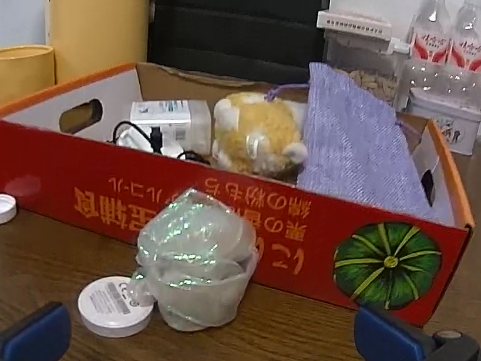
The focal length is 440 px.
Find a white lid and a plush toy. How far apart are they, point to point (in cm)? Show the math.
White lid: at (110, 311), depth ≈ 21.7 cm
Plush toy: at (257, 133), depth ≈ 27.3 cm
Offset in the image plane ≈ 12.8 cm
Depth offset = 27.3 − 21.7 = 5.6 cm
Straight-line distance = √(offset in the image plane² + depth offset²) = √(12.8² + 5.6²) = 14.0 cm
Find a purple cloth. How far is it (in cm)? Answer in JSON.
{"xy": [358, 149], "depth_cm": 29.3}
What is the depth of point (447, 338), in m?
0.086
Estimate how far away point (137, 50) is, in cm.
56.1
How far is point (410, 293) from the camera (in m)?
0.223
